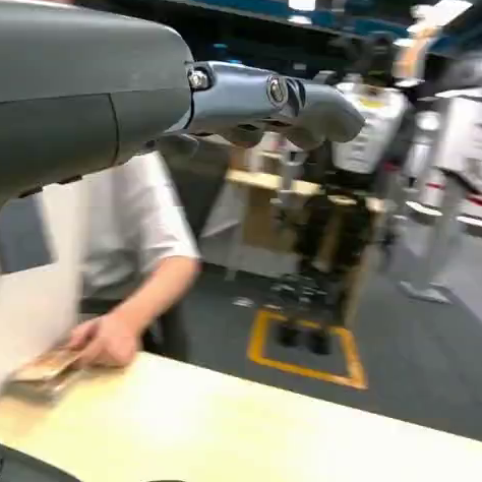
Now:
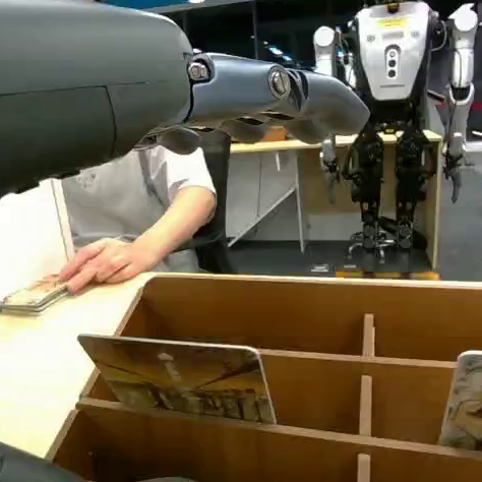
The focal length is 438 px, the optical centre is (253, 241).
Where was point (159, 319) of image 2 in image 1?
out of view
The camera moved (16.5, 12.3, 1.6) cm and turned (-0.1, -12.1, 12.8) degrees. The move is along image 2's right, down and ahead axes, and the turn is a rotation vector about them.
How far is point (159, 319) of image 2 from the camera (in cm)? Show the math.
Match in image 1: out of view, so can't triangulate
Depth ≈ 17.2 cm
